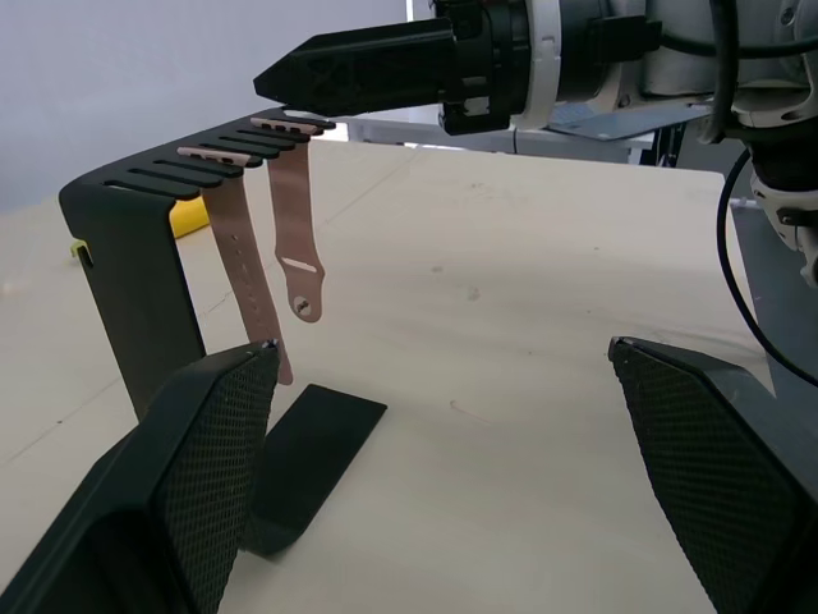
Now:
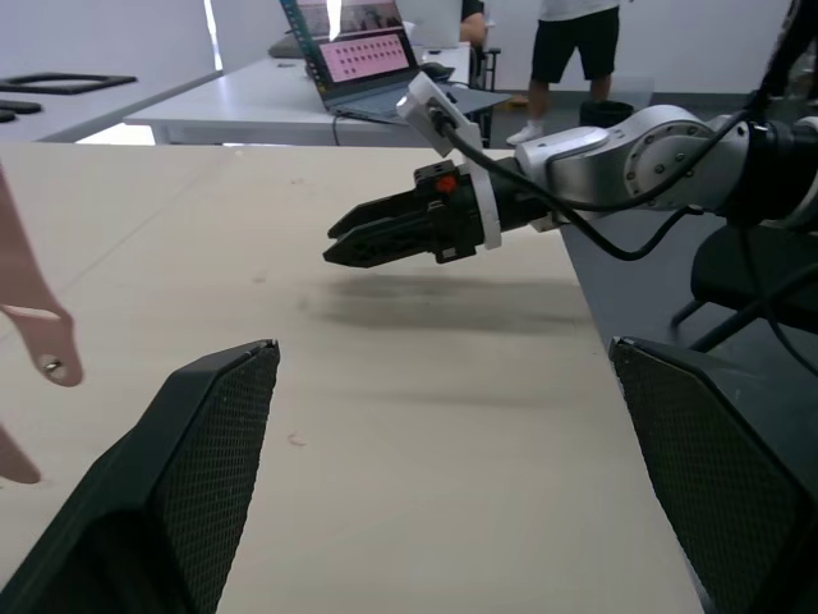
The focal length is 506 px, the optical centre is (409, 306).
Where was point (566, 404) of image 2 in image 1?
hidden
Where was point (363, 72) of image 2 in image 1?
hidden
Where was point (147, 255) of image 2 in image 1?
[344, 236]
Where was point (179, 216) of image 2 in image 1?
[371, 206]
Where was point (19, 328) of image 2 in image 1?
[286, 274]
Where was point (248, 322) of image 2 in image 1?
[424, 304]
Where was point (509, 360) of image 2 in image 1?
hidden
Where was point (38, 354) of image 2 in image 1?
[294, 296]
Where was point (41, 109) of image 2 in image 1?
hidden
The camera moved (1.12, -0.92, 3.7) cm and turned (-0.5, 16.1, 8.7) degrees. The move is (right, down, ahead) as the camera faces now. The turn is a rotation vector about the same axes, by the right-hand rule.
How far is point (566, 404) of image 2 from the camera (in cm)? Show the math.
Same point in image 1: hidden, so can't triangulate
Depth by eye ~ 26.8 cm
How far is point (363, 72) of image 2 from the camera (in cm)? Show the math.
Same point in image 1: hidden, so can't triangulate
Depth by eye ~ 107.1 cm
